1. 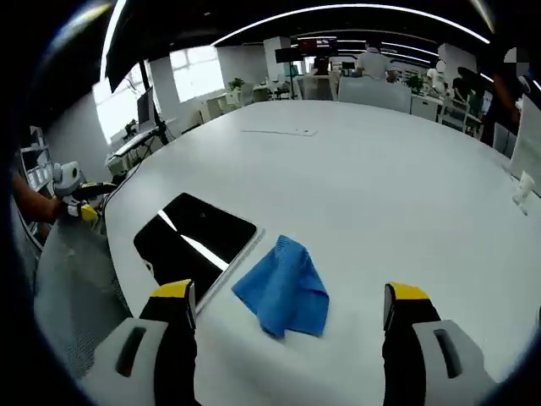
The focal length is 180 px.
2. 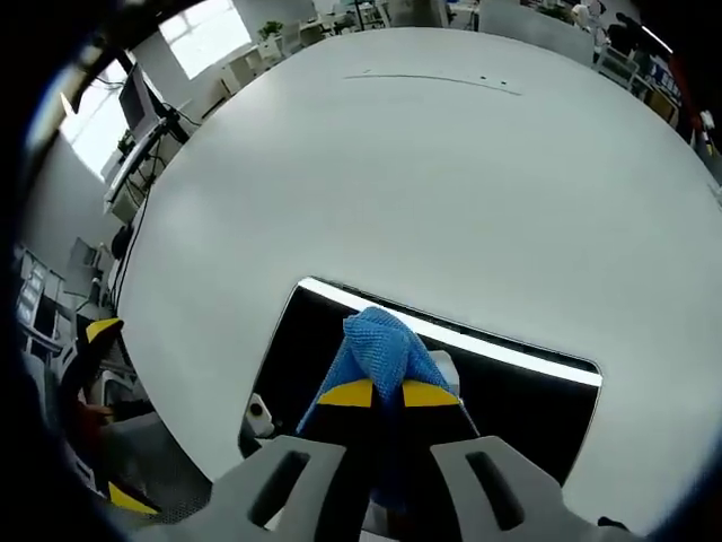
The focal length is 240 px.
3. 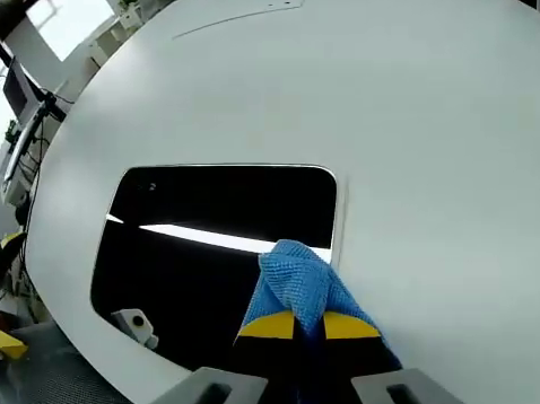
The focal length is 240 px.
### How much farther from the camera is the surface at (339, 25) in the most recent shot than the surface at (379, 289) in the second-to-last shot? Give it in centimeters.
10.0 cm

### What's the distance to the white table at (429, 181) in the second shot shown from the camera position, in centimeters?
18.4 cm

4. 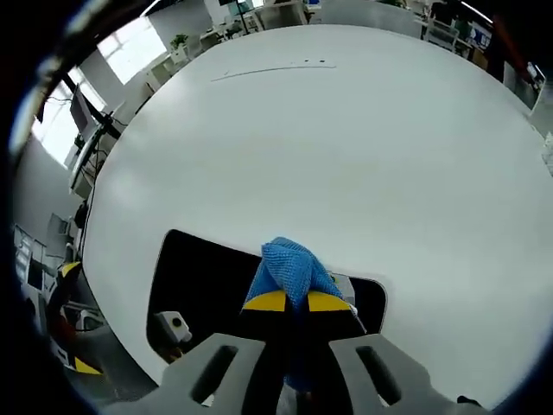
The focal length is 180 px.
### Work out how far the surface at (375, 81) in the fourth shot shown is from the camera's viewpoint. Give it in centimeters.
22.4 cm

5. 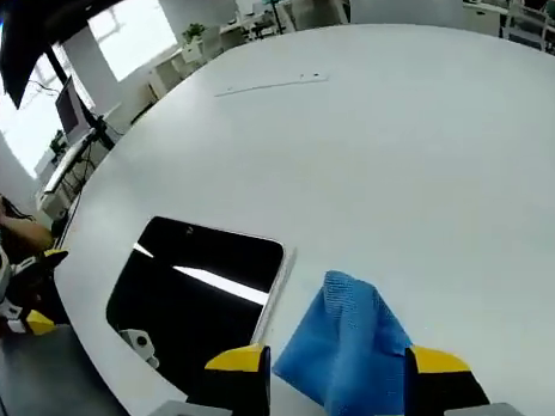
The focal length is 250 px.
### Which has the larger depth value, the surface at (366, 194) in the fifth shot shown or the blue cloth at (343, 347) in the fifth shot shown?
the surface at (366, 194) in the fifth shot shown

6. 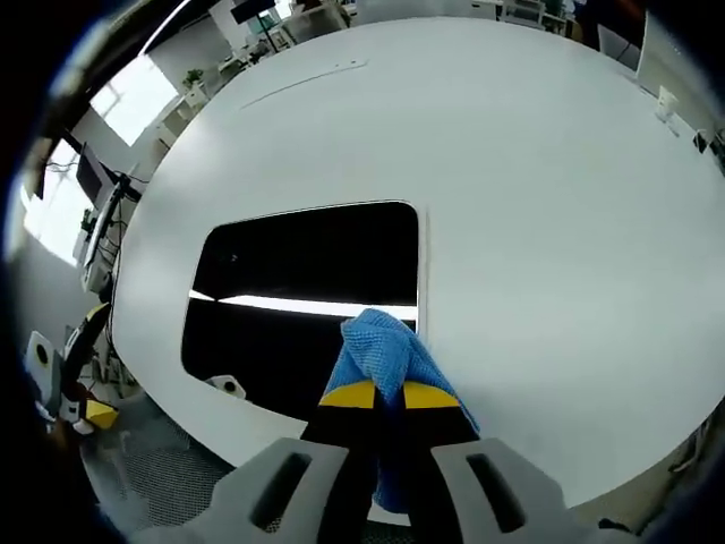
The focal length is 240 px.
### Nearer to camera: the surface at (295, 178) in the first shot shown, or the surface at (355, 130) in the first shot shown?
the surface at (295, 178) in the first shot shown

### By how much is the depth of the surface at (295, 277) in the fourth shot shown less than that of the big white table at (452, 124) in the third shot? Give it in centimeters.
6.1 cm

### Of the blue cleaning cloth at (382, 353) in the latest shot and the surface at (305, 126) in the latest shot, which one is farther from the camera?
the surface at (305, 126) in the latest shot

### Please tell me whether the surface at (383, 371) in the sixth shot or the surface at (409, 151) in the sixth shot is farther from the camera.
the surface at (409, 151) in the sixth shot

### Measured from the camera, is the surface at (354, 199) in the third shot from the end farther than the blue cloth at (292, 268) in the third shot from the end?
yep

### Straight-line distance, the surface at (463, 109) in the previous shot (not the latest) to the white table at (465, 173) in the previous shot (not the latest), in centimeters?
14.8 cm

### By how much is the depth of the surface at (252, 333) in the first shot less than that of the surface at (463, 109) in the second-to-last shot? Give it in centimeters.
12.6 cm

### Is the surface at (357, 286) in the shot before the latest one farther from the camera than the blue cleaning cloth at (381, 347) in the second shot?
yep

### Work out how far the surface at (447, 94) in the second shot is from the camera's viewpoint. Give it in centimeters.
24.3 cm

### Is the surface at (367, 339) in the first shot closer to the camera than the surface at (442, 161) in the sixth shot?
yep

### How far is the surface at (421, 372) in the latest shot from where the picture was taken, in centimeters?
9.9 cm

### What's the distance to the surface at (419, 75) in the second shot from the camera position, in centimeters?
28.2 cm

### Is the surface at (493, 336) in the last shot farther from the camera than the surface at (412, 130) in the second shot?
nope

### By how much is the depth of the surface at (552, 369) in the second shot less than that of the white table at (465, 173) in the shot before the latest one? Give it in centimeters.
9.5 cm

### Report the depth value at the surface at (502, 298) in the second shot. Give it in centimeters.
13.6 cm

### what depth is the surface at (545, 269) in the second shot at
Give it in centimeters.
13.7 cm

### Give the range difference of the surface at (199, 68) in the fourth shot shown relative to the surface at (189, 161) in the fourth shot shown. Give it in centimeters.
22.8 cm

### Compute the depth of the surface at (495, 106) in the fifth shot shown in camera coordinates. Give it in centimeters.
25.4 cm

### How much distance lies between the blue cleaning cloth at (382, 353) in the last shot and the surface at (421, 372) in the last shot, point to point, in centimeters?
2.3 cm

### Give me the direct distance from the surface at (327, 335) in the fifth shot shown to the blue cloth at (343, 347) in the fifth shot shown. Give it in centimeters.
2.6 cm

